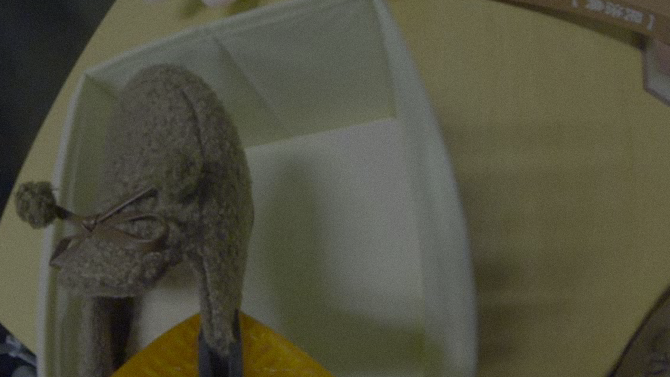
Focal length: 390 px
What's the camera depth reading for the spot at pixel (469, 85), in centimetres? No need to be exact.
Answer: 34 cm
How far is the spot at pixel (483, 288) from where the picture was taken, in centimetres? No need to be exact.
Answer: 27 cm
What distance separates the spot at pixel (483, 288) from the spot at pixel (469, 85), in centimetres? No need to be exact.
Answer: 20 cm
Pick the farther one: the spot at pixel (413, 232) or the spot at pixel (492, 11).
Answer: the spot at pixel (492, 11)
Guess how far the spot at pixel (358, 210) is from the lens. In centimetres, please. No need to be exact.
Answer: 31 cm
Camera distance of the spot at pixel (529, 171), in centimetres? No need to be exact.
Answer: 29 cm
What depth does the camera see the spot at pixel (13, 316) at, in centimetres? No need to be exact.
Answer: 33 cm
